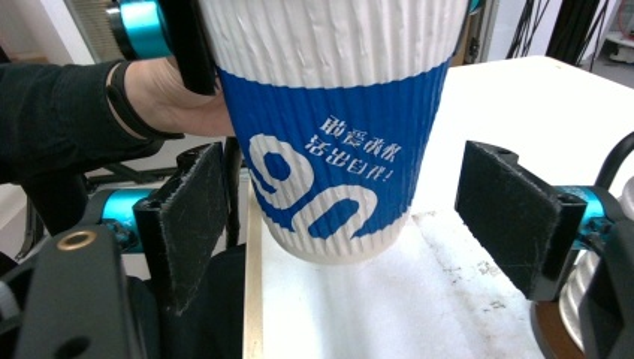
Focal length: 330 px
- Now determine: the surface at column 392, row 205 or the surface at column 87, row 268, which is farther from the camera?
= surface at column 392, row 205
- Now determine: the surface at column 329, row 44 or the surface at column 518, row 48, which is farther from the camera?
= surface at column 518, row 48
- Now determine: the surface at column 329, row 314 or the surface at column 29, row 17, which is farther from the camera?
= surface at column 29, row 17
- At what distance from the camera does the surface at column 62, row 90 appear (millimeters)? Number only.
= 254
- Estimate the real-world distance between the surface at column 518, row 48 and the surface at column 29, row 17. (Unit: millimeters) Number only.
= 2293
